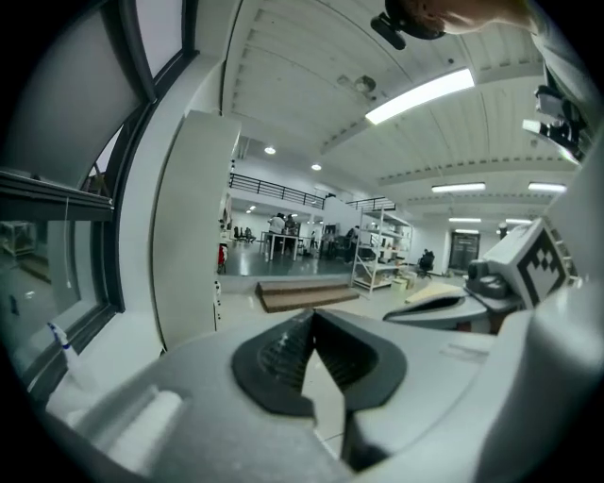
[request] How do the spot at pixel [379, 268] and the spot at pixel [392, 136] compare, which is closer to the camera?
[reply] spot at pixel [392, 136]
[request] How far is it from the spot at pixel [327, 142] over to the spot at pixel [254, 303]? In meters, please.
[reply] 3.00
[request] Along the viewing direction, how far away is the spot at pixel [243, 276]? In meters, please.
[reply] 2.14
[request] Camera-to-spot at pixel [240, 289] range? In meters, please.
[reply] 2.11
[request] For this image, is the spot at pixel [327, 142] less than 1 metre away from the camera?
[reply] Nope
[request] Depth of the spot at pixel [254, 303] from the viewer? In meters, please.
[reply] 1.87
[request] Please tell me the depth of the spot at pixel [263, 291] as seen from the camera. In meters, please.
[reply] 1.97
